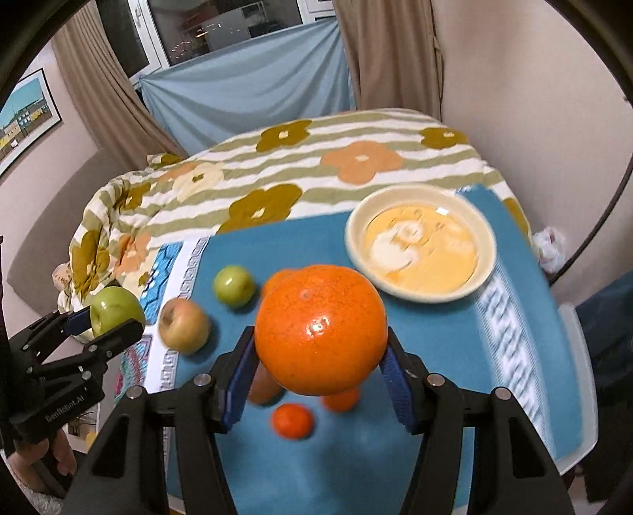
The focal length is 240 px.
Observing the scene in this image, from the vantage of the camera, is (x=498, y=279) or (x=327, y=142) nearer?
(x=498, y=279)

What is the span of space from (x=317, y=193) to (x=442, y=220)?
46.4 cm

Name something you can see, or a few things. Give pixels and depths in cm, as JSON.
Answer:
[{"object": "orange", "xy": [321, 331], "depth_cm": 8.5}]

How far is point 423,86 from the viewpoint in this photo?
1018 mm

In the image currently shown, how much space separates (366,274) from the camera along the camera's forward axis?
0.264 metres

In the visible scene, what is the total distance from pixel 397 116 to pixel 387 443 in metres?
1.241

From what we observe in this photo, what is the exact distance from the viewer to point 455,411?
55 mm

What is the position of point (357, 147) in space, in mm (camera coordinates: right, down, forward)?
(153, -468, 838)

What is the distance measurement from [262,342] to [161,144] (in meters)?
1.794

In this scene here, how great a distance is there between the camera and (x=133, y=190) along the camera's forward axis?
1007 mm

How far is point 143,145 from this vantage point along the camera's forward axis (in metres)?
1.220

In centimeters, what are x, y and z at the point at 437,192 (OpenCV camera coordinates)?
(18.3, -11.9, 32.4)

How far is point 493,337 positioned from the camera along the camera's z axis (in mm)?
218

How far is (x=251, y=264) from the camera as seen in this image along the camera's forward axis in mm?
354

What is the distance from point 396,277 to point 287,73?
1457 mm

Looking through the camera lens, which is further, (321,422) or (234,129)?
(234,129)

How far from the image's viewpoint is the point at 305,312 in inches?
3.52

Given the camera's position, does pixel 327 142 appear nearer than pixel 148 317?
No
